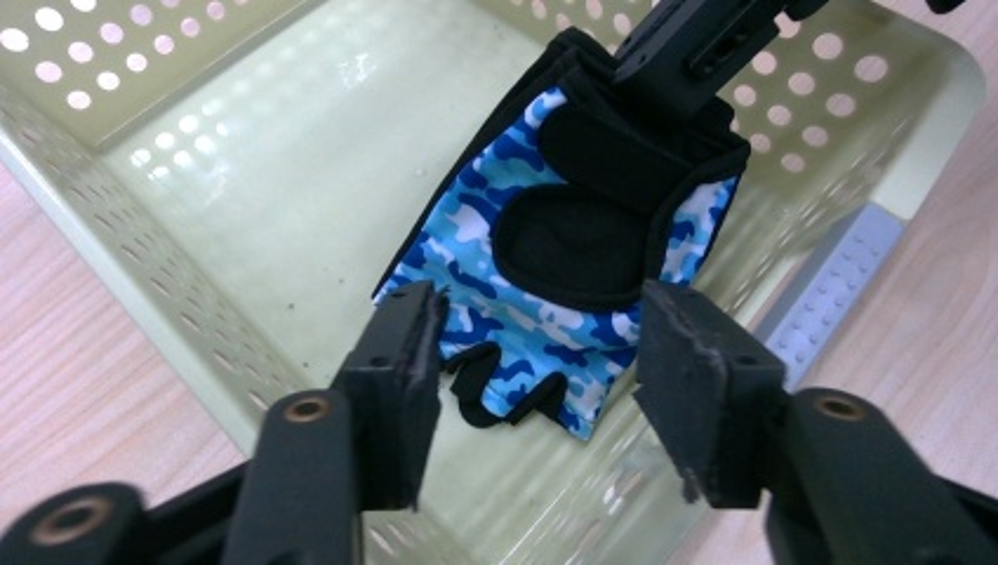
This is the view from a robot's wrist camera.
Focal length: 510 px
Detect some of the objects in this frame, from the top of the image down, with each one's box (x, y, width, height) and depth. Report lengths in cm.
beige plastic basket: [0, 0, 984, 563], 23.8 cm
blue camouflage glove: [374, 31, 374, 409], 16.7 cm

